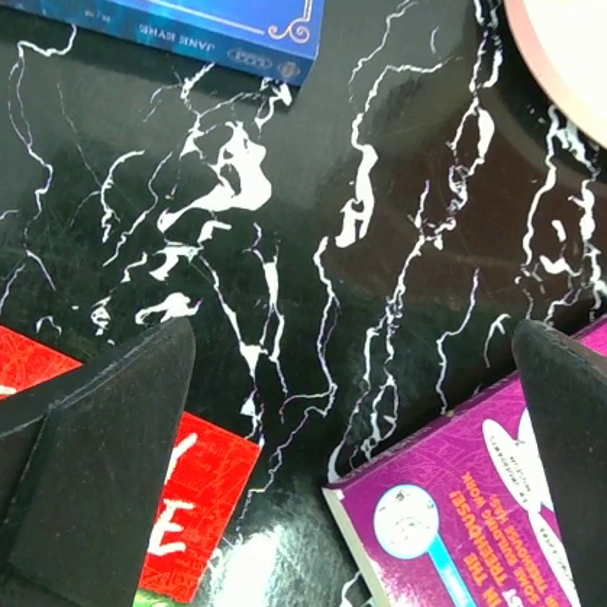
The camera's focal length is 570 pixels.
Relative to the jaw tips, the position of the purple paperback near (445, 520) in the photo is lower.
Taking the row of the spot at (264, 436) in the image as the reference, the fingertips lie above it.
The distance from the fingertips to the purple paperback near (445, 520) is 87 mm.
